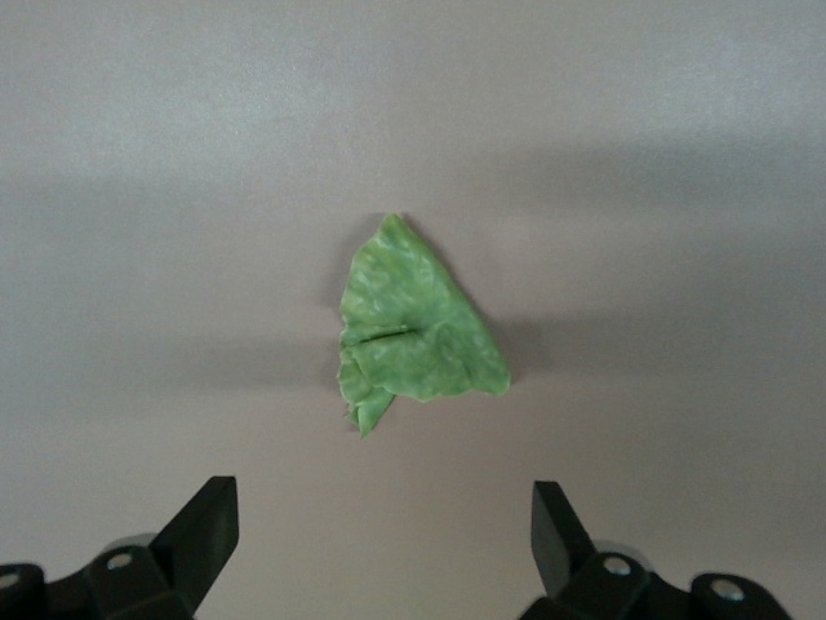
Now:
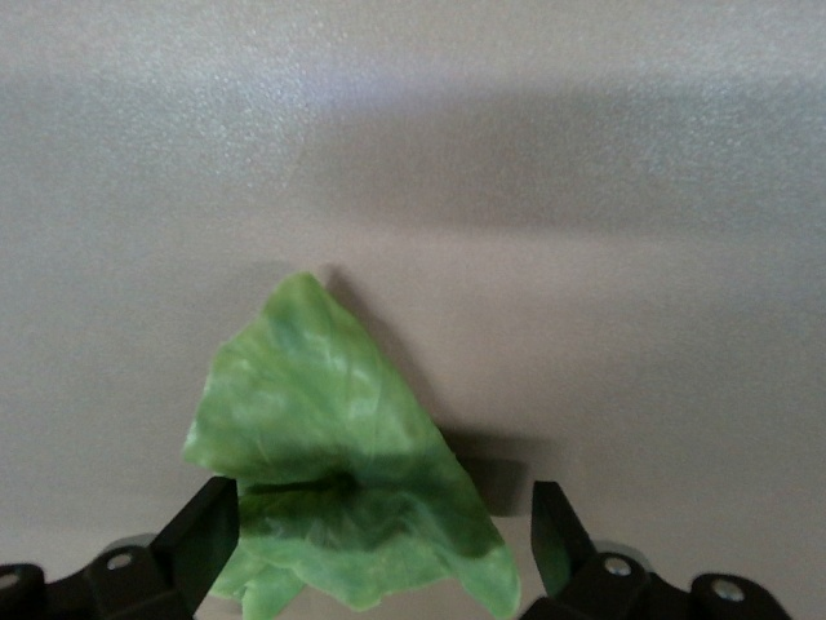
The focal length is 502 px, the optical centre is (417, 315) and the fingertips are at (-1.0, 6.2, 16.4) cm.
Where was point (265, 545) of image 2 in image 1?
[372, 368]
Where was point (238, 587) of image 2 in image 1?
[356, 400]
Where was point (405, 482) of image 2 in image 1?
[448, 318]
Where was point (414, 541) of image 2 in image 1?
[453, 357]
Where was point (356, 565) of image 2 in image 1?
[422, 372]
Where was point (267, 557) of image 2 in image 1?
[372, 381]
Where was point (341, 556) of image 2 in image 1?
[414, 365]
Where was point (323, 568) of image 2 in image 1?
[403, 376]
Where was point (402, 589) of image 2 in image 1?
[446, 394]
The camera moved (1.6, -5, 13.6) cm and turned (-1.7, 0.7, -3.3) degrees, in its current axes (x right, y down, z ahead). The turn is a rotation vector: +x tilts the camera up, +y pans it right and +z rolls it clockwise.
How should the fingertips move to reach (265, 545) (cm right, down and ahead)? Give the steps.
Same point in image 1: (372, 368)
Lens distortion: small
Without the rotation = (372, 368) rotated by (1.7, -0.7, 3.3) degrees = (363, 350)
Disparity in y = 350 - 545 = -195 px
Pixels from centre = 350 - 315 = 35 px
Depth = (focal length · move down - pixels from centre · move ahead) / disparity = (502 · (-5) - 35 · 13.6) / (-195) = (-2510 - 476) / (-195) = -2986 / (-195) = 15.3 cm
Right of the camera = (x - centre x) · depth / focal length = (265 - 417) · 15.3 / 502 = -4.6 cm
Down from the camera = (y - centre y) · depth / focal length = (545 - 315) · 15.3 / 502 = 7.0 cm
Offset = (right, down, depth) - fingertips = (-4.6, 7.0, 15.3) - (-1.0, 6.2, 16.4) = (-3.6, 0.8, -1.1) cm
Between the fingers? maybe
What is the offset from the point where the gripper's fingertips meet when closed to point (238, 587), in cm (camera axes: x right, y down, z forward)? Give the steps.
Same point in image 1: (356, 400)
Lens distortion: small
Without the rotation = (356, 400) rotated by (1.7, -0.7, 3.3) degrees = (346, 381)
Disparity in y = 381 - 587 = -206 px
Pixels from centre = 381 - 315 = 66 px
Depth = (focal length · move down - pixels from centre · move ahead) / disparity = (502 · (-5) - 66 · 13.6) / (-206) = (-2510 - 897.6) / (-206) = -3407.6 / (-206) = 16.5 cm
Right of the camera = (x - centre x) · depth / focal length = (238 - 417) · 16.5 / 502 = -5.9 cm
Down from the camera = (y - centre y) · depth / focal length = (587 - 315) · 16.5 / 502 = 8.9 cm
Offset = (right, down, depth) - fingertips = (-5.9, 8.9, 16.5) - (-1.0, 6.2, 16.4) = (-4.9, 2.7, 0.1) cm
Between the fingers? no
